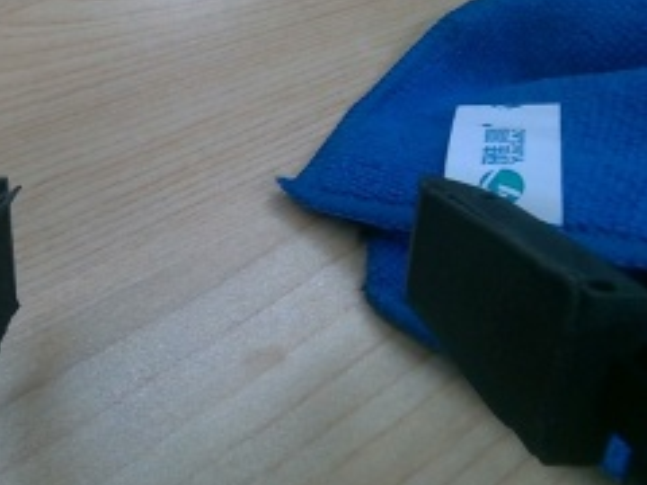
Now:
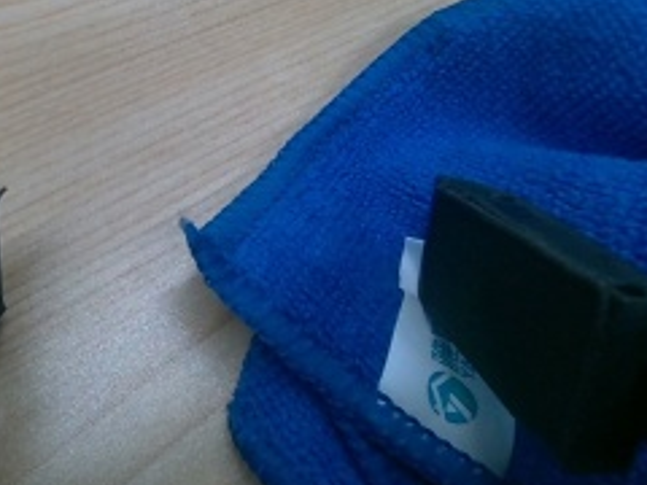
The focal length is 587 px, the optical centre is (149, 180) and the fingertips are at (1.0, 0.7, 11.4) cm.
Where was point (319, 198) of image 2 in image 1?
[381, 138]
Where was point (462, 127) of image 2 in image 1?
[479, 89]
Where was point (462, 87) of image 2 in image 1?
[475, 62]
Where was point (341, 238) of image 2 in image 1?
[406, 147]
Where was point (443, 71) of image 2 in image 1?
[460, 52]
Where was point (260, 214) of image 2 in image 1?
[339, 148]
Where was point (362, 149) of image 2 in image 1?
[409, 106]
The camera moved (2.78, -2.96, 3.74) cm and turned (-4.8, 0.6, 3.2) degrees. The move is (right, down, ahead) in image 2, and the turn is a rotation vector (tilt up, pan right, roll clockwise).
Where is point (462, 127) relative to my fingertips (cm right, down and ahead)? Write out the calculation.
In image 1: (479, 89)
Lens distortion: small
With the camera's turn undone = (479, 89) rotated by (4.8, -0.6, -3.2) degrees = (470, 20)
Parallax in y = 20 − 127 = -107 px
Pixels from centre = 20 − 180 = -160 px
Depth = (focal length × move down − pixels from centre × move ahead) ÷ parallax = (587 × (-2.96) − (-160) × 3.74) ÷ (-107) = (-1737.52 − (-598.4)) ÷ (-107) = -1139.12 ÷ (-107) = 10.6 cm
Right of the camera = (x − centre x) × depth ÷ focal length = (462 − 149) × 10.6 ÷ 587 = 5.7 cm
Down from the camera = (y − centre y) × depth ÷ focal length = (127 − 180) × 10.6 ÷ 587 = -1.0 cm
From the fingertips = (right, down, depth) − fingertips = (5.7, -1.0, 10.6) − (1.0, 0.7, 11.4) = (4.7, -1.7, -0.8) cm
Between the fingers? no
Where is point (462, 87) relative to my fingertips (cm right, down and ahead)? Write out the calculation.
In image 1: (475, 62)
Lens distortion: small
With the camera's turn undone = (475, 62) rotated by (4.8, -0.6, -3.2) degrees = (465, -8)
Parallax in y = -8 − 87 = -95 px
Pixels from centre = -8 − 180 = -188 px
Depth = (focal length × move down − pixels from centre × move ahead) ÷ parallax = (587 × (-2.96) − (-188) × 3.74) ÷ (-95) = (-1737.52 − (-703.12)) ÷ (-95) = -1034.4 ÷ (-95) = 10.9 cm
Right of the camera = (x − centre x) × depth ÷ focal length = (462 − 149) × 10.9 ÷ 587 = 5.8 cm
Down from the camera = (y − centre y) × depth ÷ focal length = (87 − 180) × 10.9 ÷ 587 = -1.7 cm
From the fingertips = (right, down, depth) − fingertips = (5.8, -1.7, 10.9) − (1.0, 0.7, 11.4) = (4.8, -2.4, -0.5) cm
Between the fingers? no
